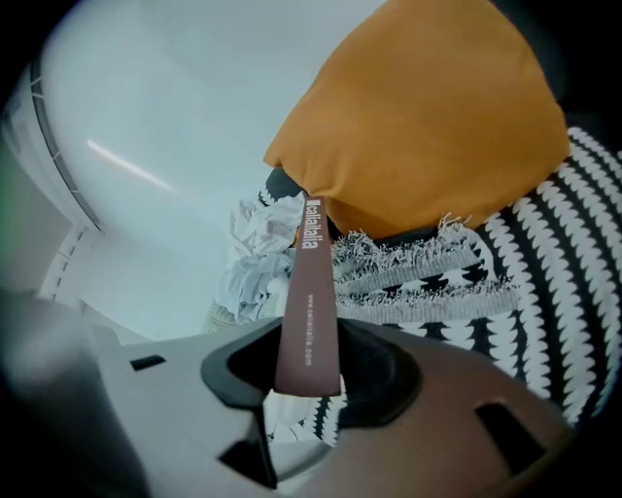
Prompt: Distance of the spot at x=391, y=321 from the lens?
1. 19.2 cm
2. 5.7 cm
3. 35.3 cm
4. 10.5 cm
Response: 1. 19.2 cm

Prompt: Say which is nearer to the lens: the spot at x=421, y=226 or the spot at x=392, y=146.
1. the spot at x=392, y=146
2. the spot at x=421, y=226
Response: 1. the spot at x=392, y=146

Prompt: Between the spot at x=337, y=225 and the spot at x=302, y=280, which is further from where the shot was taken?
1. the spot at x=337, y=225
2. the spot at x=302, y=280
Response: 1. the spot at x=337, y=225

Prompt: Is the spot at x=235, y=244 nearer to the camera than the spot at x=263, y=136, or the other way round?
1. the spot at x=235, y=244
2. the spot at x=263, y=136
Response: 2. the spot at x=263, y=136

Prompt: Find the distance between the spot at x=337, y=225 and the spot at x=302, y=280.
1. 107.2 cm
2. 18.5 cm
3. 33.2 cm
4. 59.7 cm
Response: 2. 18.5 cm

